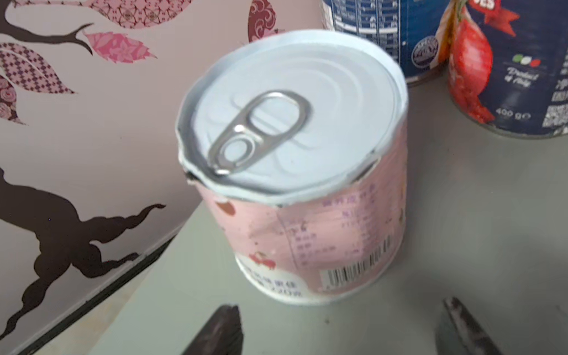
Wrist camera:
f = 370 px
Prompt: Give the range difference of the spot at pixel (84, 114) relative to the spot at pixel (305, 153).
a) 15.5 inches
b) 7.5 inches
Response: a

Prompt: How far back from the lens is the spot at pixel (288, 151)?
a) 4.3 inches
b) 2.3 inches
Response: a

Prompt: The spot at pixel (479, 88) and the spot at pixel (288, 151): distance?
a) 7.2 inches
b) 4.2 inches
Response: b

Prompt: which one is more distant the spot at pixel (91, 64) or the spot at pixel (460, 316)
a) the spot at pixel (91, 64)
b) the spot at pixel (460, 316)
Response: a

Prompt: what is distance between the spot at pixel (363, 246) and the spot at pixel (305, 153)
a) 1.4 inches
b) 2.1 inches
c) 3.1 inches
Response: a

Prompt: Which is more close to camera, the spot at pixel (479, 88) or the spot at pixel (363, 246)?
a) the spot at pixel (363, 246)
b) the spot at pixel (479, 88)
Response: a

